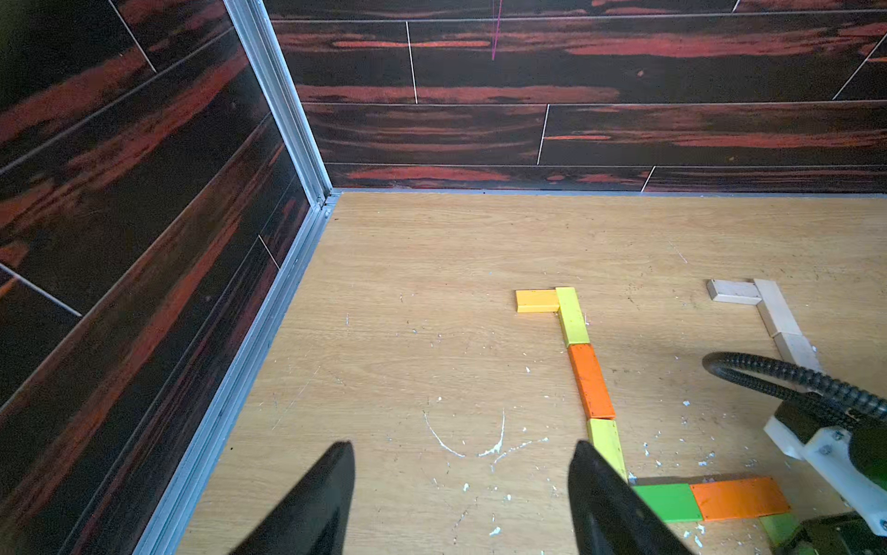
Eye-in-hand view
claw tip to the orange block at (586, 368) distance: 34.1 cm
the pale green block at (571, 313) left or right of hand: Right
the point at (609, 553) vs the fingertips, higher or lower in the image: Lower
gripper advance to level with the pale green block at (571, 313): 30.8 cm
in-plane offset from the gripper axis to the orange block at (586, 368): Right 16.6 cm, then down 17.9 cm
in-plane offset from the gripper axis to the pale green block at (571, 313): Right 16.5 cm, then down 14.7 cm
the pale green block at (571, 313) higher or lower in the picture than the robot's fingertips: Higher
